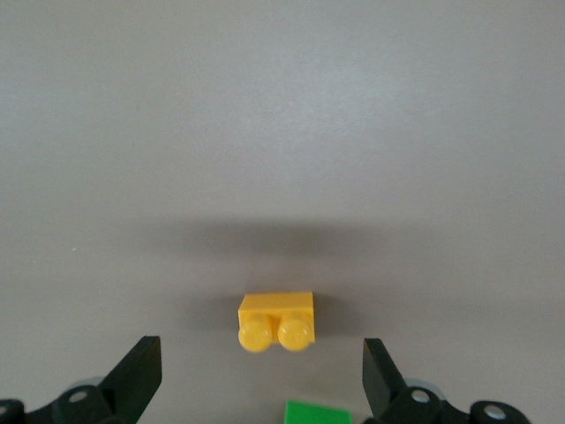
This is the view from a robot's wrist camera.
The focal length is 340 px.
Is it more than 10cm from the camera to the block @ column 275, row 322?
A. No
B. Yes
B

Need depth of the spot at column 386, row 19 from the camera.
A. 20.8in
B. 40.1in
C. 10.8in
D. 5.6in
C

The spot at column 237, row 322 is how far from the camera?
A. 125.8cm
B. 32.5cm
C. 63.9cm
B

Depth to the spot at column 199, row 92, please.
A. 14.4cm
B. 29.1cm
B

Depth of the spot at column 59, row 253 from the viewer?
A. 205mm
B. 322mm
B

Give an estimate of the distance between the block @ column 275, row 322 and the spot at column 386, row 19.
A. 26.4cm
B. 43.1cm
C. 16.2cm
A

